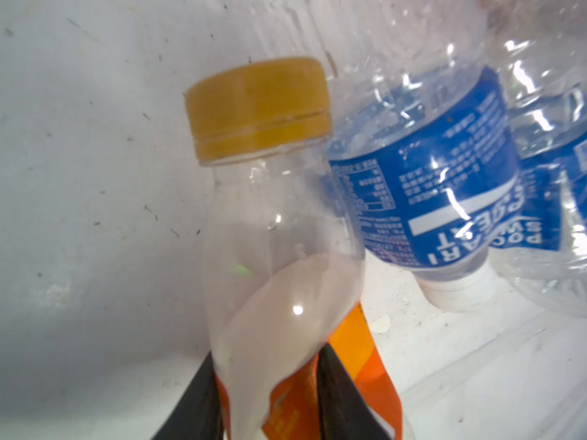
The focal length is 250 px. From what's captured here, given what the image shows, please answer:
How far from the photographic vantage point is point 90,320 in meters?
0.085

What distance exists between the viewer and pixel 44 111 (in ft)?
0.235

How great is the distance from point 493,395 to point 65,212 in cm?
31.6

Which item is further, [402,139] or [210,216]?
[210,216]

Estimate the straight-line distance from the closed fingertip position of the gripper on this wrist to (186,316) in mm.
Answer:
39

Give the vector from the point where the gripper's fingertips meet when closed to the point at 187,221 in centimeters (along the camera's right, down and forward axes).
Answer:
(-3.4, -4.9, 0.1)

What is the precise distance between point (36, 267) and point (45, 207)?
0.063 feet

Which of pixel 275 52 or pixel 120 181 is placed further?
pixel 275 52

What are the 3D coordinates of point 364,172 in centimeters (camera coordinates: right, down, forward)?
(2.3, -1.4, 8.3)

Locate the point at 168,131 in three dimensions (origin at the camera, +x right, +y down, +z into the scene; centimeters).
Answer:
(-4.7, -3.1, 8.9)

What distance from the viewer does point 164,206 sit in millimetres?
91

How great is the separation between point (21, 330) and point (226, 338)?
2.76 inches

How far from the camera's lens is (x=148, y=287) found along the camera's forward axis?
92 millimetres

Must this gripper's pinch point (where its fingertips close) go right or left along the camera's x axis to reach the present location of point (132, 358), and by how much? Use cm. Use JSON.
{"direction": "left", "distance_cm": 5.5}

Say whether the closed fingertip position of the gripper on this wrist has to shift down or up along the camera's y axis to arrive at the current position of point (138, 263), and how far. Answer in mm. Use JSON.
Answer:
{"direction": "up", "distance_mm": 34}

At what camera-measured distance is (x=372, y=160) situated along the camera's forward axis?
0.079 m

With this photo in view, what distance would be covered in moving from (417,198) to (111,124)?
103mm

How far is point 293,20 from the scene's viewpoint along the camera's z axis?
0.106m

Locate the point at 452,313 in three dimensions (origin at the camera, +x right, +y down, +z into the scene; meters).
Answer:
(0.110, 0.061, 0.183)

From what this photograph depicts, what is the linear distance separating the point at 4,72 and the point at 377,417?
0.564 feet

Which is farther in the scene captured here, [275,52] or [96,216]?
[275,52]

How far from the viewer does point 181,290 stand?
9.8cm

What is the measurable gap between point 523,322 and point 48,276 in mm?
327

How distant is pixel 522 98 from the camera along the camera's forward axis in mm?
109

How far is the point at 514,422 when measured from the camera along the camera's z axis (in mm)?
247
